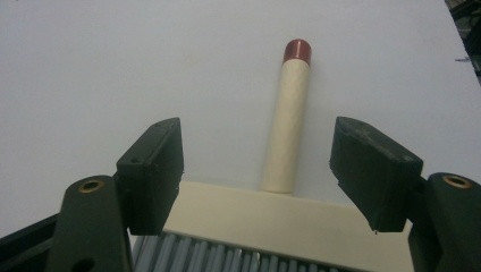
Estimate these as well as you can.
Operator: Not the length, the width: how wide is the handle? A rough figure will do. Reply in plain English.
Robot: Best guess: 2 centimeters.
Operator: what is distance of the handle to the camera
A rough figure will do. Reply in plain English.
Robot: 19 centimeters, roughly.
